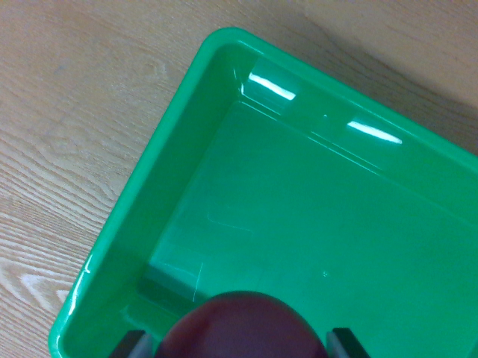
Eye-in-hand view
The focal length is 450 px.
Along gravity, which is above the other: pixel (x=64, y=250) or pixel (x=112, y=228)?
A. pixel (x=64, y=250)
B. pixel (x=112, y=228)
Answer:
B
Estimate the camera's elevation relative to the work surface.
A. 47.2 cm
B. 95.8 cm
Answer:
A
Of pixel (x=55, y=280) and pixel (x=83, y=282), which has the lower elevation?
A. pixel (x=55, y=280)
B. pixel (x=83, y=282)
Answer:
A
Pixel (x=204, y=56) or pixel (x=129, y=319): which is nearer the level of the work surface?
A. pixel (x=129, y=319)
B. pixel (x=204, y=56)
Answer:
A
